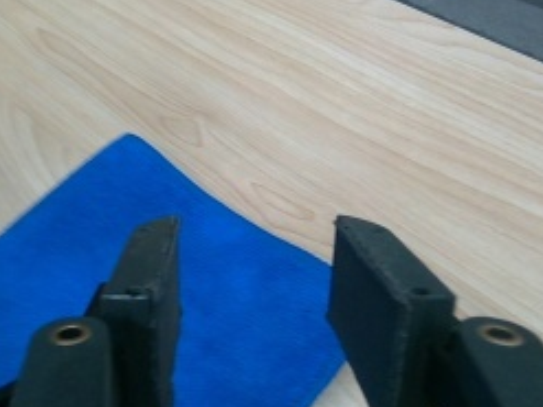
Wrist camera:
The spot at pixel (x=73, y=287) is how far from the camera? (in mm) Roughly is fine. Tell me briefly.
Answer:
203 mm or so.
please estimate depth for the spot at pixel (x=269, y=372)
(in mm) Roughly is fine. Tell me briefly.
Answer:
Roughly 181 mm from the viewpoint.
distance camera the spot at pixel (x=163, y=245)
(in mm) Roughly is fine. Answer in a sentence.
Answer:
The spot at pixel (x=163, y=245) sits about 90 mm away.
How much is the distance from the spot at pixel (x=73, y=287) to the spot at pixel (x=269, y=372)? (in mm) Roughly is fine. Tell me briefly.
Answer:
roughly 94 mm
What depth does the camera see the spot at pixel (x=401, y=124) at? (in mm) Roughly is fine. Tell me briefly.
Answer:
Approximately 279 mm.
